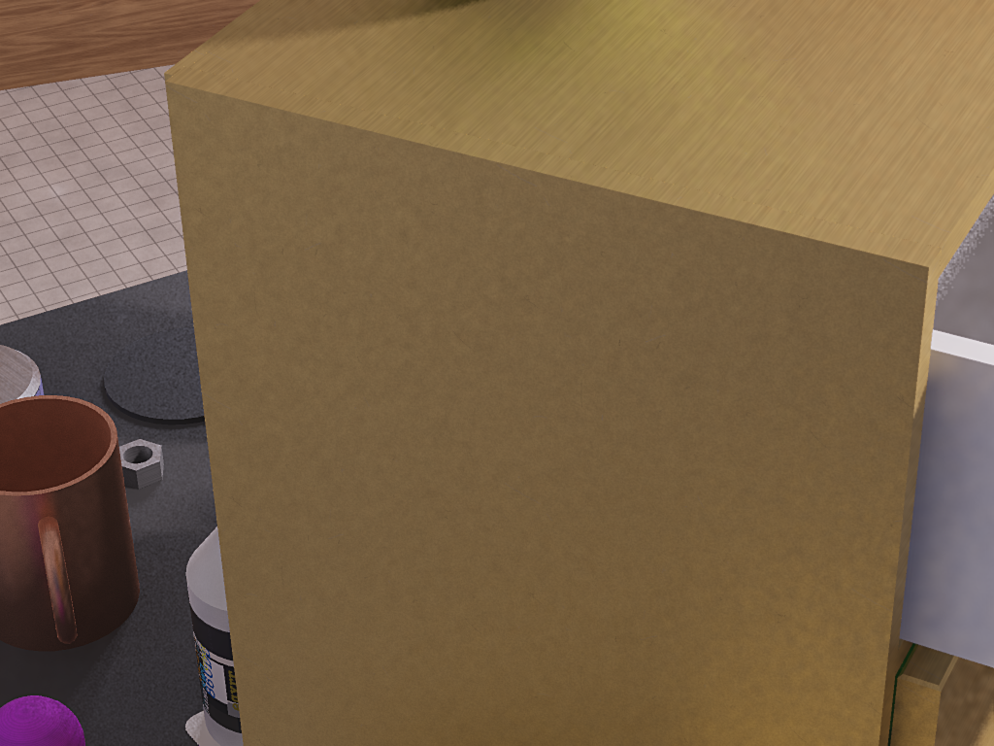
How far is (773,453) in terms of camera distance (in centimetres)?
56.9

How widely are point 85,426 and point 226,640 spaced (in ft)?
0.580

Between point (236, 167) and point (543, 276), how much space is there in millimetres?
91

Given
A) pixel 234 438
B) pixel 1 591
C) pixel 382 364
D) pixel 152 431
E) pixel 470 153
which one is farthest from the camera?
pixel 152 431

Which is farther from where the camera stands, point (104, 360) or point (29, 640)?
point (104, 360)

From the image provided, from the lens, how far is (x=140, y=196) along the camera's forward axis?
3.253m

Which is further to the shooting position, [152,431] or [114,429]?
[152,431]

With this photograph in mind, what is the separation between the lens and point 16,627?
1172 millimetres

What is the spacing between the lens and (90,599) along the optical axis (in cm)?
116.7

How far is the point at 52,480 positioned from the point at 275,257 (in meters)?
0.632

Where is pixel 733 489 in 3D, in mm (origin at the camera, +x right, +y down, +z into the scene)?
(60, 30, 582)

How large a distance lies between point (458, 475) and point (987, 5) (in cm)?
19.4

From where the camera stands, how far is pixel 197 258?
629mm

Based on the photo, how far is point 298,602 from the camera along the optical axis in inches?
27.06

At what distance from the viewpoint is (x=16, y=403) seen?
118.2 centimetres

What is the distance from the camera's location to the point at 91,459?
1.200m

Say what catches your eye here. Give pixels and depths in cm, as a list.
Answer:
- mug (62, 527): 113.5 cm

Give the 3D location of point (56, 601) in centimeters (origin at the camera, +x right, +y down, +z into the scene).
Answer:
(-21.5, 11.2, 111.3)
